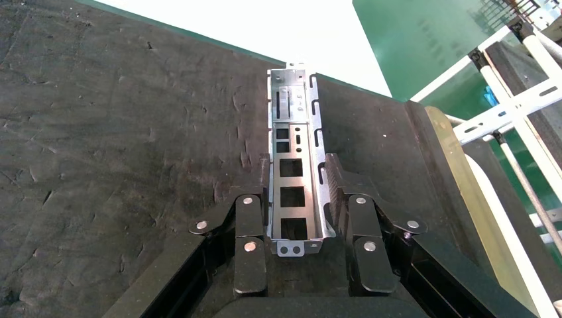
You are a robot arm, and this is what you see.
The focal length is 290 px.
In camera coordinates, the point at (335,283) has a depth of 181 mm.
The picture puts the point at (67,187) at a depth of 134 mm.
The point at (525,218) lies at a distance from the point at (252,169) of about 1773 mm.
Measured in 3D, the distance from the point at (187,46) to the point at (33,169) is 129 mm.
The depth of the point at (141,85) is 178 mm.
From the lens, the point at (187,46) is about 213 mm away.
